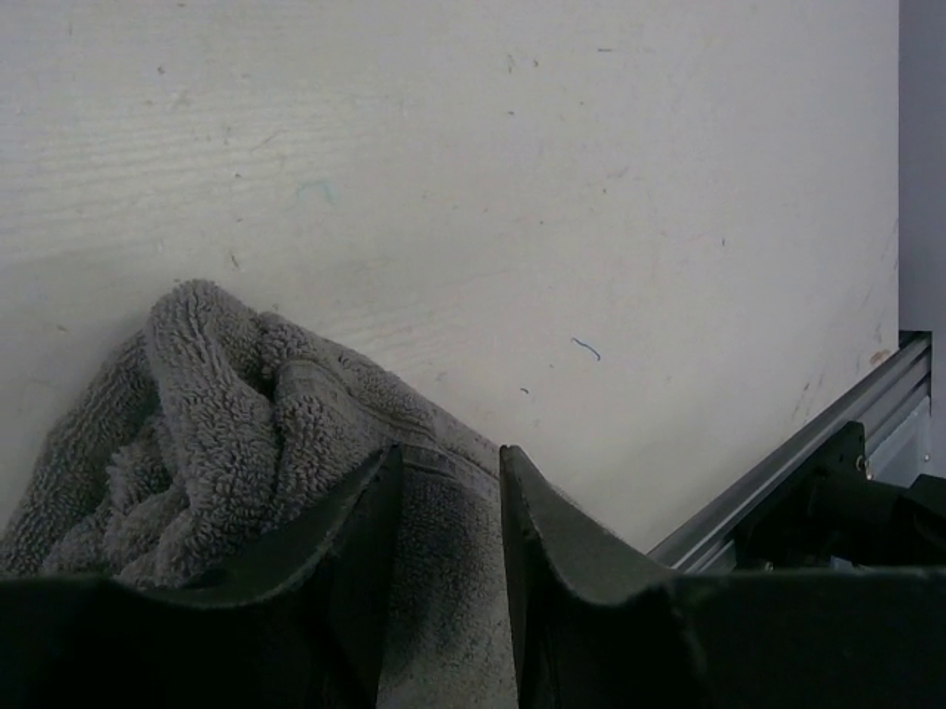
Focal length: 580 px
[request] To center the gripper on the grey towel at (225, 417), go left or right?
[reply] Left.
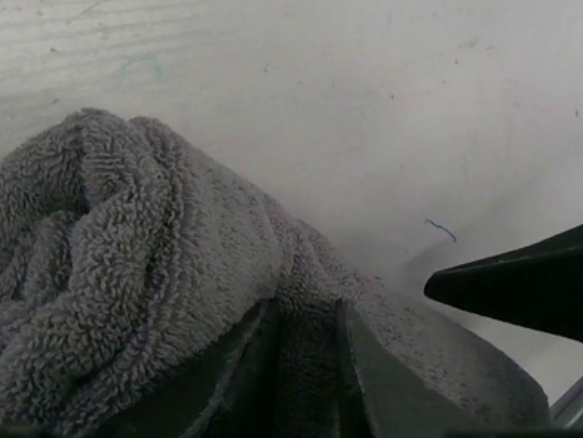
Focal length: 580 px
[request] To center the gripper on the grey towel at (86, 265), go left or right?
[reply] Left.
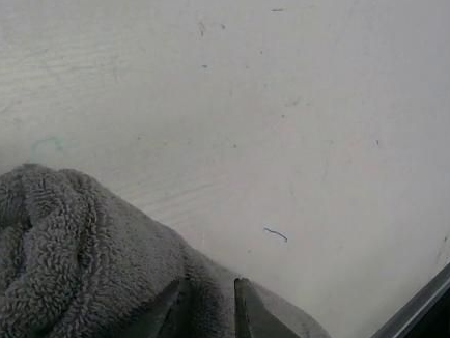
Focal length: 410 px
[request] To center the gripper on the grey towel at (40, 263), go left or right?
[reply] Left.
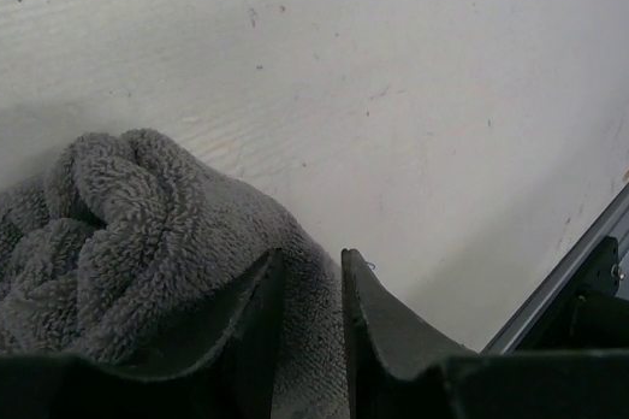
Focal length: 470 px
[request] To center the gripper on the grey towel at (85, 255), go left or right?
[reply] Left.
